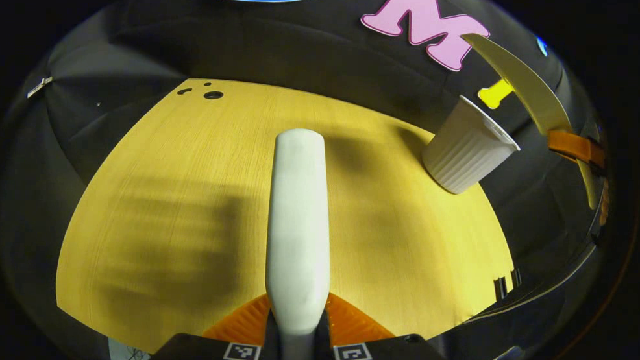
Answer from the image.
Out of the spot at pixel column 292, row 266 and the spot at pixel column 448, row 106, the one further from the camera is the spot at pixel column 448, row 106.
Between the spot at pixel column 240, row 114 and the spot at pixel column 278, row 229, the one more in the foreground is the spot at pixel column 278, row 229.
From where the picture was taken, the spot at pixel column 219, row 198 is about 27.8 centimeters away.
The picture puts the spot at pixel column 363, row 145 at a depth of 50.1 centimeters.
The spot at pixel column 129, row 285 lies at roughly 14.0 centimeters from the camera.
A string stretched from the spot at pixel column 448, row 106 to the spot at pixel column 292, row 266 would measure 81.4 centimeters.
